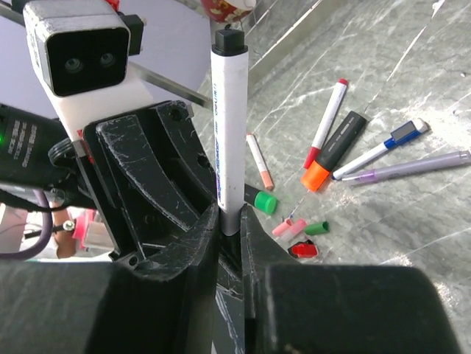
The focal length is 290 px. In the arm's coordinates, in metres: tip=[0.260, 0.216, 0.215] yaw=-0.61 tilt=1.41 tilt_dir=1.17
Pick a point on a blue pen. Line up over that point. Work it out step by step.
Blue pen: at (416, 127)
Where the gripper would land: (230, 211)
Gap right in the picture ≈ 0.033 m
Gap up in the picture ≈ 0.112 m
Picture right, in the arm's axes = (cos(yaw), sin(yaw)) = (cos(-0.61), sin(-0.61)) = (0.820, -0.573)
Picture up, in the arm's axes = (-sin(yaw), cos(yaw)) = (0.573, 0.820)
Move = gap right · picture right + gap up · picture up = 0.033 · (0.820, -0.573) + 0.112 · (0.573, 0.820) = (0.091, 0.073) m
New position = tip + move = (0.260, 0.216) + (0.091, 0.073) = (0.351, 0.289) m
Length of the move = √(0.091² + 0.073²) = 0.117 m
Lined up before moving (within 0.02 m)? 0.117 ≥ 0.02, so no
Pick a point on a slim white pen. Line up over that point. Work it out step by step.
Slim white pen: at (229, 53)
Where the gripper would land: (230, 211)
Gap right in the picture ≈ 0.060 m
Gap up in the picture ≈ 0.030 m
Picture right, in the arm's axes = (cos(yaw), sin(yaw)) = (cos(-0.61), sin(-0.61)) = (0.820, -0.573)
Picture up, in the arm's axes = (-sin(yaw), cos(yaw)) = (0.573, 0.820)
Move = gap right · picture right + gap up · picture up = 0.060 · (0.820, -0.573) + 0.030 · (0.573, 0.820) = (0.066, -0.010) m
New position = tip + move = (0.260, 0.216) + (0.066, -0.010) = (0.326, 0.206) m
Length of the move = √(0.066² + (-0.010)²) = 0.067 m
Lined up before moving (within 0.02 m)? 0.067 ≥ 0.02, so no
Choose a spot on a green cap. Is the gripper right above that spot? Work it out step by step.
Green cap: at (266, 203)
Where the gripper would land: (230, 211)
Gap right in the picture ≈ -0.180 m, after correcting for the viewing angle (in raw pixels, the point is right of the landing spot)
Gap up in the picture ≈ 0.094 m
Picture right, in the arm's axes = (cos(yaw), sin(yaw)) = (cos(-0.61), sin(-0.61)) = (0.820, -0.573)
Picture up, in the arm's axes = (-sin(yaw), cos(yaw)) = (0.573, 0.820)
Move = gap right · picture right + gap up · picture up = -0.180 · (0.820, -0.573) + 0.094 · (0.573, 0.820) = (-0.094, 0.180) m
New position = tip + move = (0.260, 0.216) + (-0.094, 0.180) = (0.166, 0.396) m
Length of the move = √((-0.094)² + 0.180²) = 0.203 m
Lined up (within 0.02 m)? 0.203 ≥ 0.02, so no
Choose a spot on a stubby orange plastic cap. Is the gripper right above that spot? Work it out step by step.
Stubby orange plastic cap: at (316, 173)
Where the gripper would land: (230, 211)
Gap right in the picture ≈ -0.085 m, after correcting for the viewing angle (in raw pixels, the point is right of the landing spot)
Gap up in the picture ≈ 0.105 m
Picture right, in the arm's axes = (cos(yaw), sin(yaw)) = (cos(-0.61), sin(-0.61)) = (0.820, -0.573)
Picture up, in the arm's axes = (-sin(yaw), cos(yaw)) = (0.573, 0.820)
Move = gap right · picture right + gap up · picture up = -0.085 · (0.820, -0.573) + 0.105 · (0.573, 0.820) = (-0.010, 0.135) m
New position = tip + move = (0.260, 0.216) + (-0.010, 0.135) = (0.250, 0.351) m
Length of the move = √((-0.010)² + 0.135²) = 0.135 m
Lined up (within 0.02 m)? 0.135 ≥ 0.02, so no
